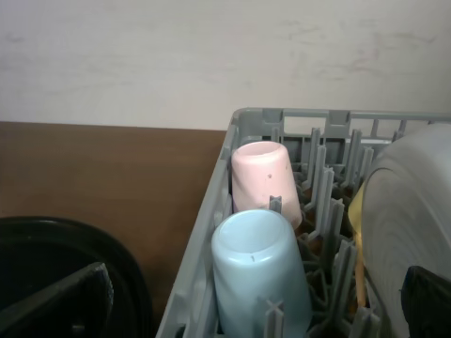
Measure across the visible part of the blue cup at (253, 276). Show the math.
Actual size ≈ 6.1 cm
Opposite edges: (215, 281), (303, 270)
Apparent size = sqrt((303 - 215)^2 + (281 - 270)^2) = 89 px
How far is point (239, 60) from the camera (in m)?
0.562
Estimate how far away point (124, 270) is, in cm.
29.7
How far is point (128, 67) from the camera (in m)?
0.587
